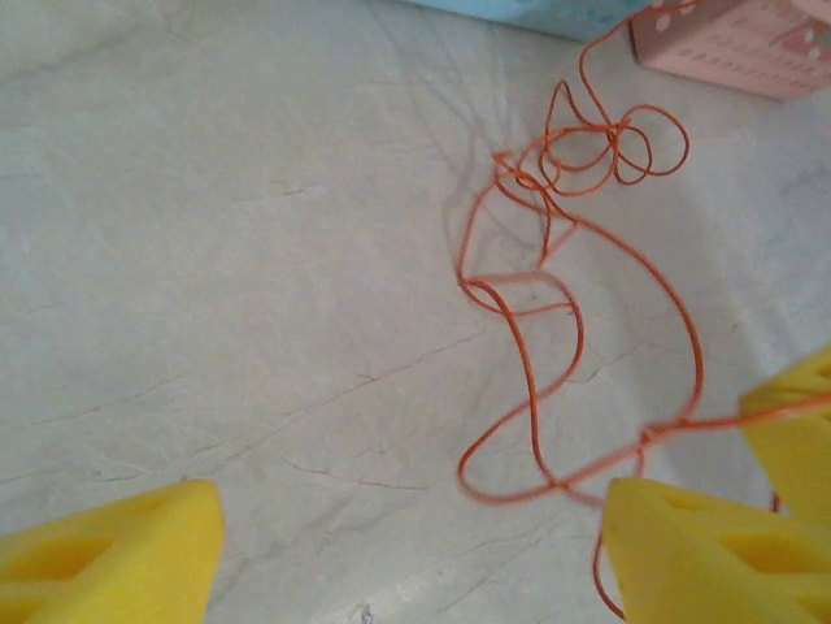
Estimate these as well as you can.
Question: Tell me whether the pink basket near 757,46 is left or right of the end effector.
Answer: right

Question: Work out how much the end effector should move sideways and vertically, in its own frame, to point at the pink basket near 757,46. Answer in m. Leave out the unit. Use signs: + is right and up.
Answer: (0.206, 0.083)

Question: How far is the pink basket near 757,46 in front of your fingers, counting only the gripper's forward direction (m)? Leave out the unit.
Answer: 0.268

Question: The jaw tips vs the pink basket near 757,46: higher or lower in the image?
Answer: lower

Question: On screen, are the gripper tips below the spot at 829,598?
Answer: no

